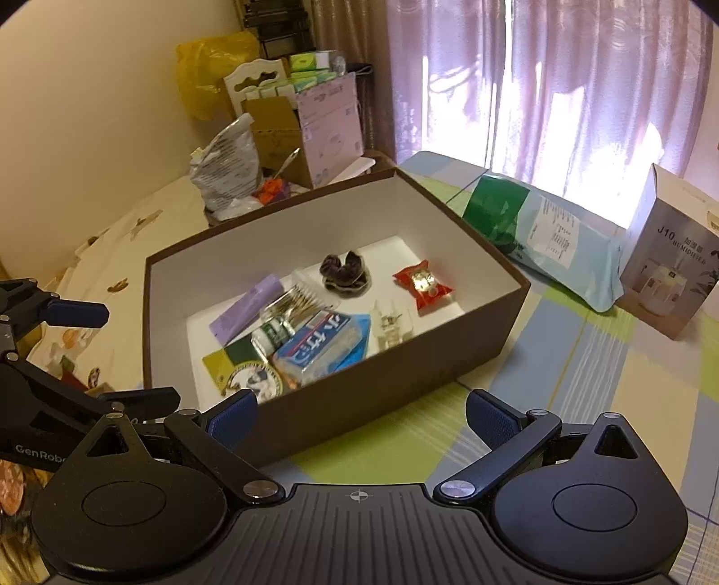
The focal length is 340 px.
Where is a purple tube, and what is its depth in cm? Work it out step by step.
Position in the image: (245, 308)
Edges: (215, 337), (281, 280)
Span in pixels = sqrt((281 - 215)^2 + (337 - 280)^2) = 87 px
Actual span: about 11.5 cm
Distance = focal length * actual span / span in pixels = 340 * 11.5 / 87 = 44.9 cm
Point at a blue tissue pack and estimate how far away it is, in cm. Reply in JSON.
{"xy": [319, 344], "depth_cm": 33.2}
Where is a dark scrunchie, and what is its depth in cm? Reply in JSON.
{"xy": [345, 270], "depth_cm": 42.1}
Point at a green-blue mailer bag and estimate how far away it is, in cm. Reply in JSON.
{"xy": [539, 234], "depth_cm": 41.6}
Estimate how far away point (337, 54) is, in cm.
108.7
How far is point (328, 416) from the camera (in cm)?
27.6
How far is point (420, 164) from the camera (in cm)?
64.6
